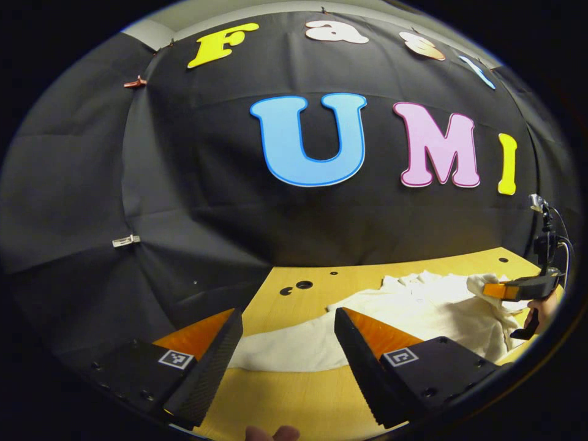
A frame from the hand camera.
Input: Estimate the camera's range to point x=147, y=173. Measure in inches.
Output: 19.6 in
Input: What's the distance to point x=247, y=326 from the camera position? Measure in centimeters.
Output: 39.1 cm
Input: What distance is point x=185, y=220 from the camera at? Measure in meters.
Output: 0.588 m
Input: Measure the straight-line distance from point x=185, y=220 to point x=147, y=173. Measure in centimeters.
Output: 23.3 cm
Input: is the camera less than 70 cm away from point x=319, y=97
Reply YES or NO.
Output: YES
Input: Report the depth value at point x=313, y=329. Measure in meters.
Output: 0.370 m
